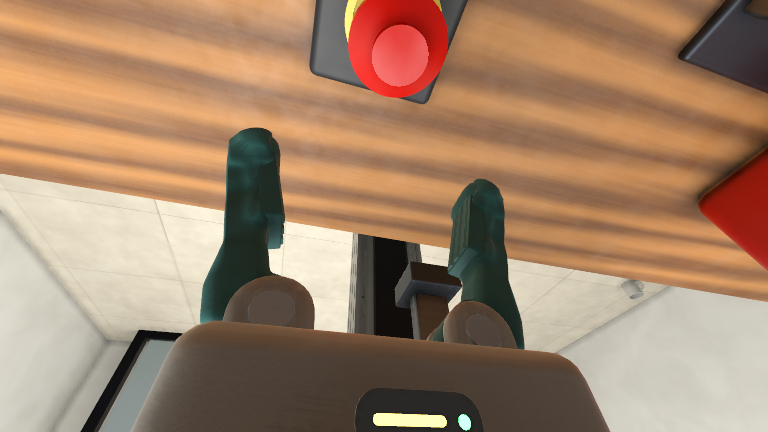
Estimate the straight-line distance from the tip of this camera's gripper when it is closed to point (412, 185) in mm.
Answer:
272

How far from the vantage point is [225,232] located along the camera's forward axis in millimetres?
75

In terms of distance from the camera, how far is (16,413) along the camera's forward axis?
169.9 cm

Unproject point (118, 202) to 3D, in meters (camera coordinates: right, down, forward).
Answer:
(-1.253, -0.064, 1.405)

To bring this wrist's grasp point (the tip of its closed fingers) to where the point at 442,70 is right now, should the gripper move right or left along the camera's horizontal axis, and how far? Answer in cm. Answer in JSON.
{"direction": "right", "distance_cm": 6.1}

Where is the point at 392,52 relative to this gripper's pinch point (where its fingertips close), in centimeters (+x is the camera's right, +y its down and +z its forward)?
(0.9, -8.6, 6.5)

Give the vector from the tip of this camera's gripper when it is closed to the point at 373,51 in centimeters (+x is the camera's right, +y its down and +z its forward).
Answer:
(-0.3, -8.7, 6.4)

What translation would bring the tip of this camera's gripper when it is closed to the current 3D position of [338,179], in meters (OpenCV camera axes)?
(-0.054, -0.030, 0.257)

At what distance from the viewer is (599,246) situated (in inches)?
19.36

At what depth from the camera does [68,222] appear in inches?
58.48

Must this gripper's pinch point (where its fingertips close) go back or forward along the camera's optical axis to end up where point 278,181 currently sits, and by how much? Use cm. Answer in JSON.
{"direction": "back", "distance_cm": 3.0}

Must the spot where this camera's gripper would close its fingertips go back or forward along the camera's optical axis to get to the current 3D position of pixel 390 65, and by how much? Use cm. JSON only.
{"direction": "forward", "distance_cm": 7.0}

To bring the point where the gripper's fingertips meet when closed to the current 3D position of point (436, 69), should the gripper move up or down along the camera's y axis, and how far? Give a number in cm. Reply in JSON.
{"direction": "up", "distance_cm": 8.8}

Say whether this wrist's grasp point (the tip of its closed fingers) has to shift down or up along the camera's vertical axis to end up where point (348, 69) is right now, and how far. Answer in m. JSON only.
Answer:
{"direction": "up", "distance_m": 0.118}

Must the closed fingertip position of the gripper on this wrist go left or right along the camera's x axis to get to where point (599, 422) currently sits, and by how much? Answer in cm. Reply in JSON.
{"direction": "right", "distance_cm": 4.0}

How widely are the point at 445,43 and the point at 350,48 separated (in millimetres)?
64

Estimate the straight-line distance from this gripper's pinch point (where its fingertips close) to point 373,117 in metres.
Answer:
0.220

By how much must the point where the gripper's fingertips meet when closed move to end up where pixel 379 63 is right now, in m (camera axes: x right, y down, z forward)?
(0.001, -0.082, 0.069)

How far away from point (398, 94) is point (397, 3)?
0.186 feet

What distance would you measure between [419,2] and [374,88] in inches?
2.35
